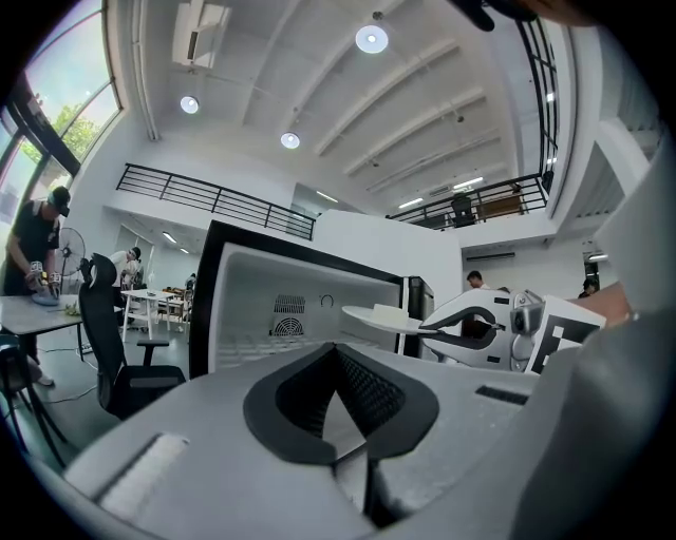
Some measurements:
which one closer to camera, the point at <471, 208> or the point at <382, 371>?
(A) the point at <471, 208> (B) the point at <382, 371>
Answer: (B)
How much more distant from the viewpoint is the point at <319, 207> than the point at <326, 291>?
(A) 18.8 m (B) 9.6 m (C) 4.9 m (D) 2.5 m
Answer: (C)
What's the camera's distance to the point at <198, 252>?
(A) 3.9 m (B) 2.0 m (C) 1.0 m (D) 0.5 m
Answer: (A)
